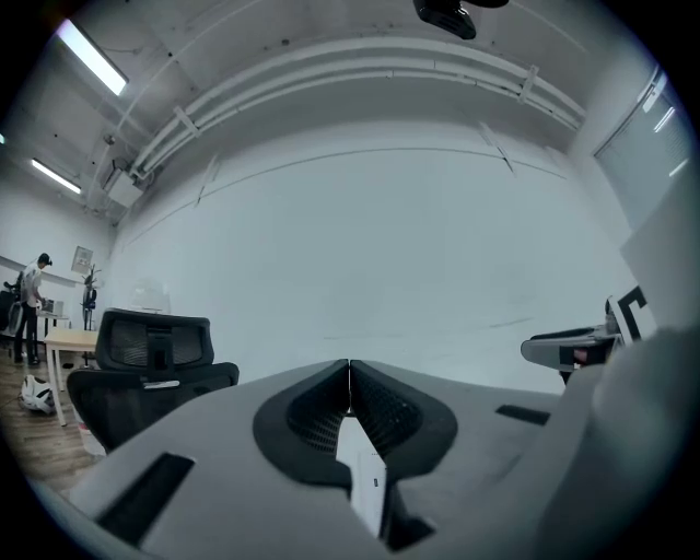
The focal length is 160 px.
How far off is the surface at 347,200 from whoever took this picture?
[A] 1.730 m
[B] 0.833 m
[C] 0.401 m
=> [B] 0.833 m
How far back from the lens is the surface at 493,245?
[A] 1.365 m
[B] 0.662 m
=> [B] 0.662 m
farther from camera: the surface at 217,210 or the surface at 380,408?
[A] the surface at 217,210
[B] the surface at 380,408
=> [A] the surface at 217,210
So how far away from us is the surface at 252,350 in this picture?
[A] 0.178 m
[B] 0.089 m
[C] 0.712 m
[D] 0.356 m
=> [C] 0.712 m
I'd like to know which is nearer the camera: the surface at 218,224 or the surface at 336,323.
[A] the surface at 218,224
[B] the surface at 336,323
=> [B] the surface at 336,323
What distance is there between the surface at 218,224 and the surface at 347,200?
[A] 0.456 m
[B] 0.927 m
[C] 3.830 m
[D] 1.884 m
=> [B] 0.927 m
